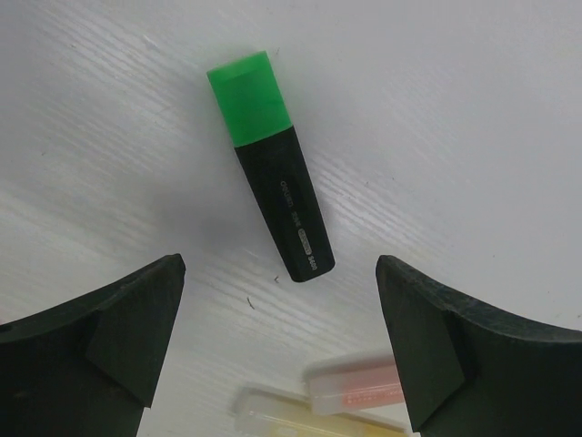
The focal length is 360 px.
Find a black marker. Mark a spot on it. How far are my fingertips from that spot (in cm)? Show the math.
Where the fingertips would meet: pixel (279, 262), depth ≈ 14.9 cm
Black marker: pixel (247, 93), depth ≈ 14.3 cm
Forward = object depth − fingertip depth = 14.3 − 14.9 = -0.6 cm
Right of the fingertips ≈ -1.3 cm
Down from the fingertips ≈ -6.9 cm
Total distance = √(forward² + right² + down²) = √((-0.6)² + (-1.3)² + (-6.9)²) = 7.0 cm
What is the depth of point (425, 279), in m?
0.11
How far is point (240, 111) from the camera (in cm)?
14.5
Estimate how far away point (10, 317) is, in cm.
16.6
